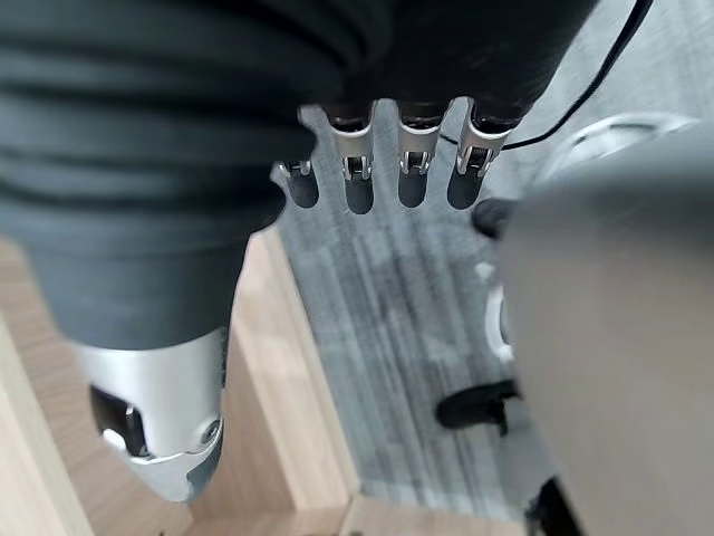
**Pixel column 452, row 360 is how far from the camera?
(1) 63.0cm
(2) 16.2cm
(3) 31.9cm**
1

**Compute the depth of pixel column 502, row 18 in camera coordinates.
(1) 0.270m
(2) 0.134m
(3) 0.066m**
3

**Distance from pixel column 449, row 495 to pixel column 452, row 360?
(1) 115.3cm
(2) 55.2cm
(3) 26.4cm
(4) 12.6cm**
3

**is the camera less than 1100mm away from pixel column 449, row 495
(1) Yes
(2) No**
1

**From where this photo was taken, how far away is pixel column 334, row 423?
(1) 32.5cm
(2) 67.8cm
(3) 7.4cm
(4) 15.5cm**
2

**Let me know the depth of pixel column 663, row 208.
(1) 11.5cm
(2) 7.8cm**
1

